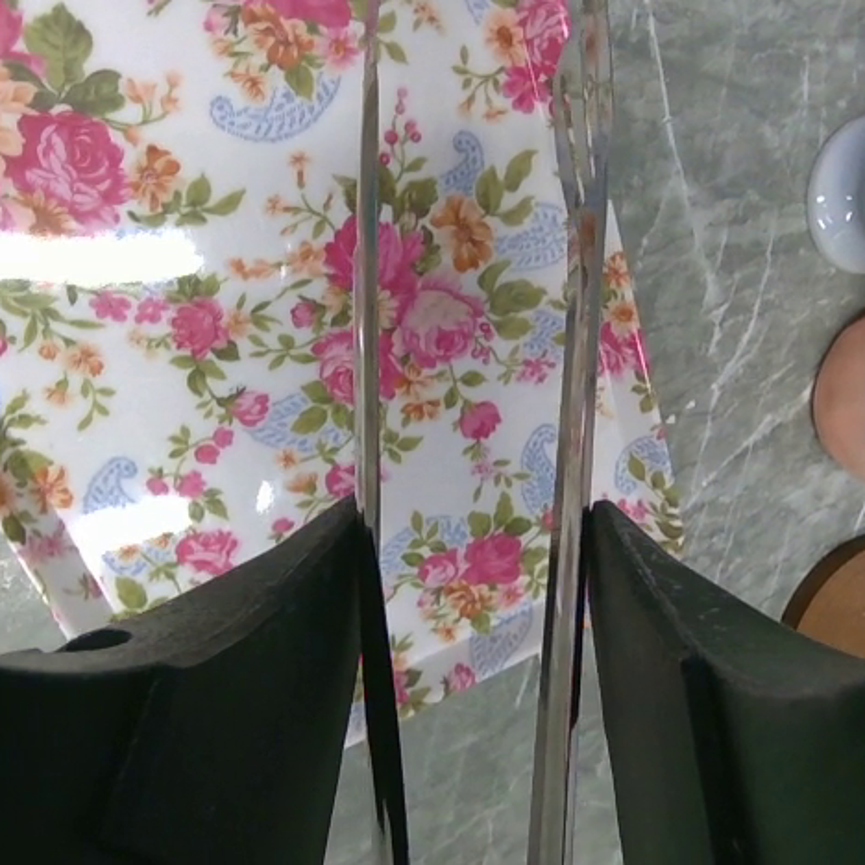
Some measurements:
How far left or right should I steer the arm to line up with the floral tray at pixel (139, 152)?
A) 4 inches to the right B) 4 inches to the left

B

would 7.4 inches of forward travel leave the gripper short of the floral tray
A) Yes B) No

B

